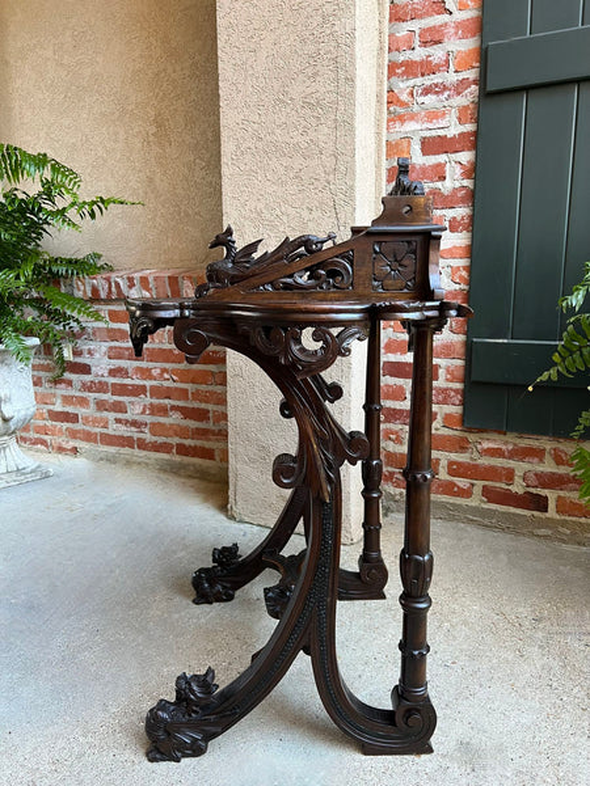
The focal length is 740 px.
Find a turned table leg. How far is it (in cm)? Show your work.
Location: (417, 519)
Opposite edges: (412, 700), (425, 320)
Size in pixels = √((425 − 412)² + (700 − 320)²) = 380 px
True size ≈ 69.4 cm
Distance = focal length × true size ÷ size in pixels = 740 × 69.4 ÷ 380 = 135.1 cm
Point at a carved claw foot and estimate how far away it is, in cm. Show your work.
Location: (181, 719)
Opposite edges: (160, 760), (210, 667)
Size in pixels = √((210 − 160)² + (760 − 667)²) = 106 px
True size ≈ 19.7 cm
Distance = focal length × true size ÷ size in pixels = 740 × 19.7 ÷ 106 = 137.5 cm
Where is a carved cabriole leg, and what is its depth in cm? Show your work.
Location: (295, 621)
Opposite edges: (205, 751), (315, 389)
Size in pixels = √((315 − 205)² + (751 − 389)²) = 378 px
True size ≈ 70.9 cm
Distance = focal length × true size ÷ size in pixels = 740 × 70.9 ÷ 378 = 138.8 cm
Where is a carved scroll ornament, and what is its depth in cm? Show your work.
Location: (268, 260)
Opposite edges: (209, 265), (350, 265)
Size in pixels = 350 − 209 = 141 px
True size ≈ 25.8 cm
Distance = focal length × true size ÷ size in pixels = 740 × 25.8 ÷ 141 = 135.4 cm
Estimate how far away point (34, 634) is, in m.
1.73
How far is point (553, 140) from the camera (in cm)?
197.7
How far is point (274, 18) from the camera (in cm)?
199.2
